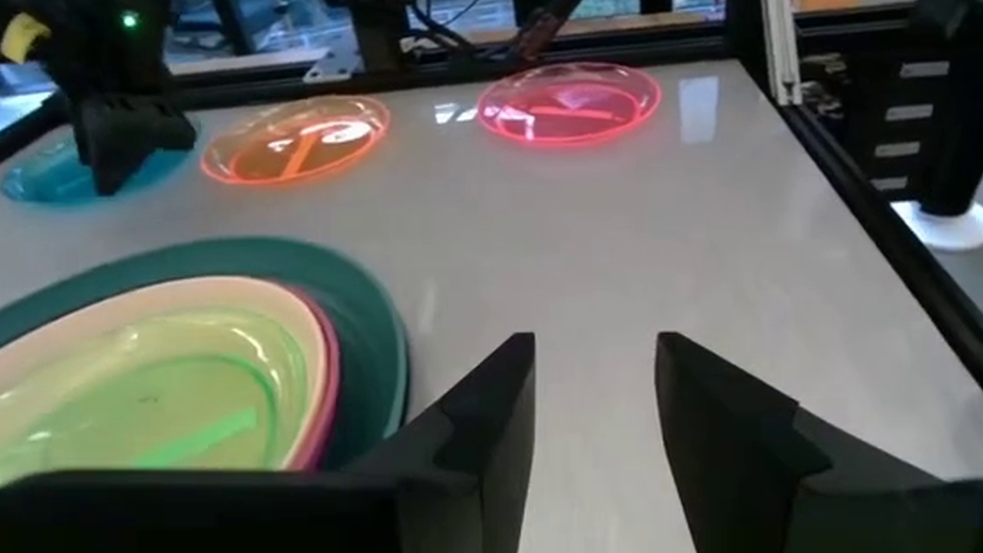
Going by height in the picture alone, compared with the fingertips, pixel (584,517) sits lower.
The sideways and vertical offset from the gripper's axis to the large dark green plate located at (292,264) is 14.3 cm left and 5.4 cm down.
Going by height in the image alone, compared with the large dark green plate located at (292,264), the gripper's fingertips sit lower.
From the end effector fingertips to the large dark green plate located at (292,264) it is 24.3 cm.
